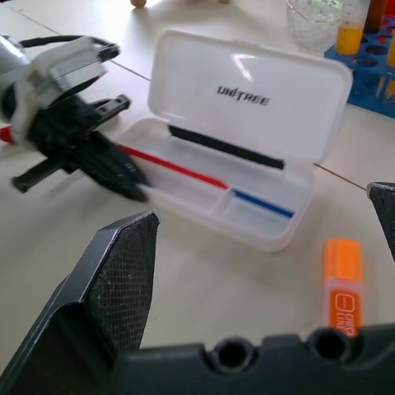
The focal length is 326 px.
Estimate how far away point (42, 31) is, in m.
0.519
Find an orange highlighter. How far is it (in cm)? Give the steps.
Position in the image: (344, 283)
Opposite edges: (323, 287), (362, 287)
Size in pixels = 362 - 323 = 39 px
Real size ≈ 2.8 cm
Distance from the camera = focal length × real size / size in pixels = 326 × 2.8 / 39 = 23.4 cm
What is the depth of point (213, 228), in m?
0.271
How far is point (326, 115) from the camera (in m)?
0.285
